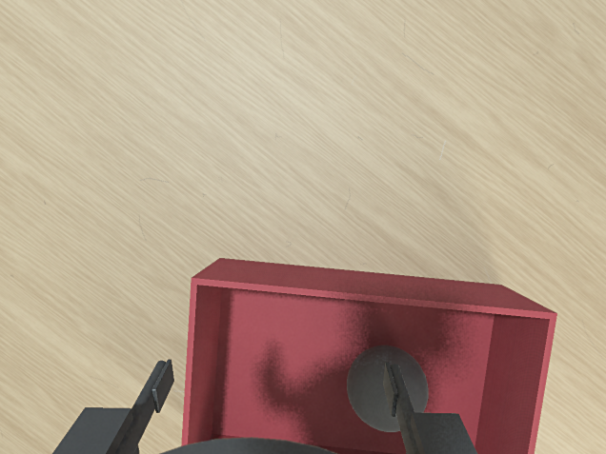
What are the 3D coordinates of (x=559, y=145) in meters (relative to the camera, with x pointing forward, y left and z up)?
(0.272, -0.190, 0.061)

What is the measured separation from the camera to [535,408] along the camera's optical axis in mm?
225

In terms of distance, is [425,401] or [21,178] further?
[21,178]

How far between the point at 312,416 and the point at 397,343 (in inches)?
3.62

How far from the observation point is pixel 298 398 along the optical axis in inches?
11.71

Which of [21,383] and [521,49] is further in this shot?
[21,383]

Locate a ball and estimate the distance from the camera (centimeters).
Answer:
(372, 387), 24.1 centimeters

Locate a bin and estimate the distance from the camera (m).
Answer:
(315, 342), 0.292 m

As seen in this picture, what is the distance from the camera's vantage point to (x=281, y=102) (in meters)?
0.28

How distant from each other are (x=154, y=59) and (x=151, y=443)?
310 millimetres

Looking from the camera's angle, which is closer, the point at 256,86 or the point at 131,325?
the point at 256,86

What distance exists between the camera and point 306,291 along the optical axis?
223mm

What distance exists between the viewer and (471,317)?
0.28 metres

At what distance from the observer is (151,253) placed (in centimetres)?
29.3

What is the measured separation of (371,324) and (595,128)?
0.22 m

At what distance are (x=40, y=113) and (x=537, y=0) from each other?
379mm

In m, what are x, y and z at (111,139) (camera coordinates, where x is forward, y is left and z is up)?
(0.285, 0.148, 0.068)

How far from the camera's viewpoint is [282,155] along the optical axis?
28.1 cm

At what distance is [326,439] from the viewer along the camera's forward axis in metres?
0.30
